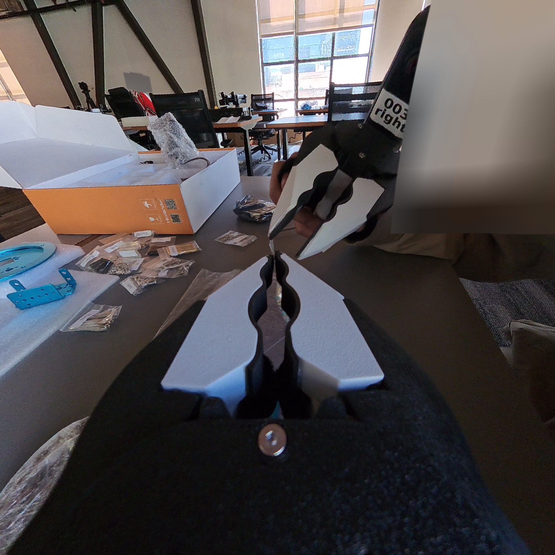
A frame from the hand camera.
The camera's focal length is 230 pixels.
### How far are pixel x=457, y=432 and the dark table at x=390, y=314 from each other (millimeters)? Leave out the unit.
207

### Depth reading at the dark table at x=390, y=314 (millimeters)? Leave out the unit.
247

### How much farther off is the black crumpled bag at x=251, y=207 than pixel x=321, y=501 (millimeters)? Leave out the unit.
402

### What distance separates pixel x=257, y=497 from the camera (millimeters)? Leave out the unit.
42

### Pixel x=234, y=26 and pixel x=38, y=476: which of them is farther from the lens?
pixel x=234, y=26

### Camera-to-pixel x=176, y=281 range (millimeters)? Leave out the unit.
310

### Work out how far pixel x=200, y=174 is from the camera's viewpoint. Measure in millimeters. Leave out the unit.
430

